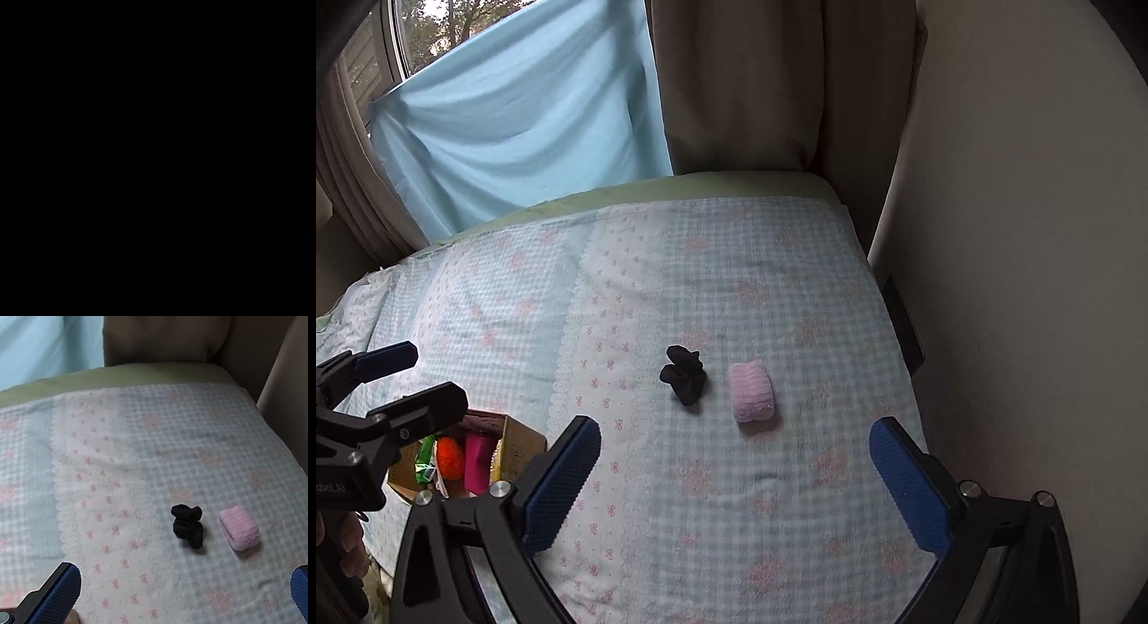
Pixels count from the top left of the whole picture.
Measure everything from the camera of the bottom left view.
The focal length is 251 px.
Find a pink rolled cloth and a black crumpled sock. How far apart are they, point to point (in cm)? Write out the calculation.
Pink rolled cloth: pixel (239, 528), depth ≈ 42.1 cm
Black crumpled sock: pixel (188, 526), depth ≈ 41.6 cm
Offset across the image ≈ 8.8 cm
Depth offset = 42.1 − 41.6 = 0.5 cm
Straight-line distance = √(offset across the image² + depth offset²) = √(8.8² + 0.5²) = 8.8 cm
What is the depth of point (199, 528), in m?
0.426
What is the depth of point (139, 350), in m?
0.668
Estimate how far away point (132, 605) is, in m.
0.367
